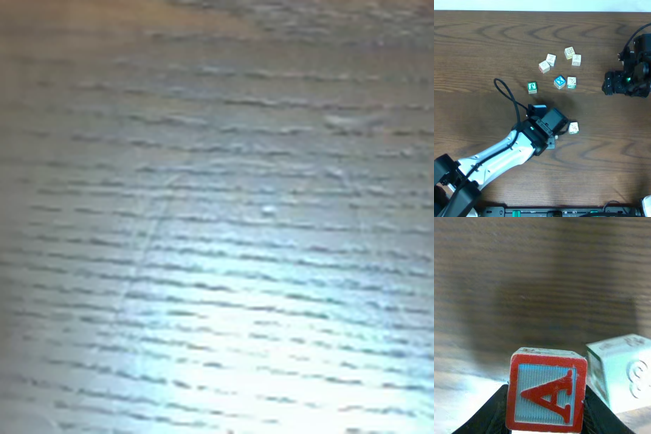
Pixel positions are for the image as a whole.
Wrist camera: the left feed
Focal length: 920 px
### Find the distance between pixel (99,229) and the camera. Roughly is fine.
Pixel (99,229) sits about 21 cm away.

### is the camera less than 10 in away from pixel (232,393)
yes

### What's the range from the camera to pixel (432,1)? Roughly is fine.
That's 18 cm.

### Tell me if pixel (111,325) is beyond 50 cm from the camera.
no

